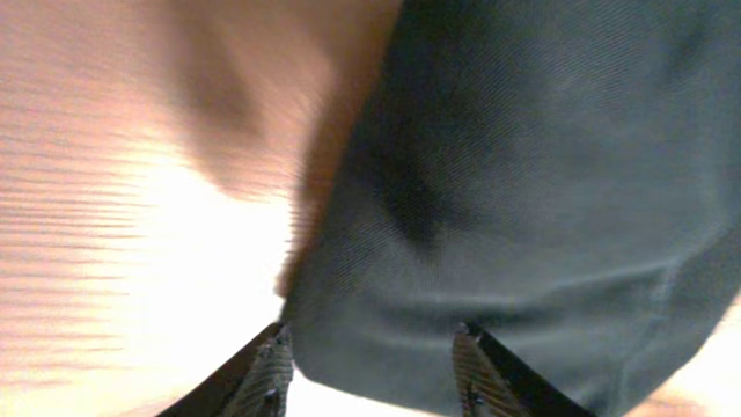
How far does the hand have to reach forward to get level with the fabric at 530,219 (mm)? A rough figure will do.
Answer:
78
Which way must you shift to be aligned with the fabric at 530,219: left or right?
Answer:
right
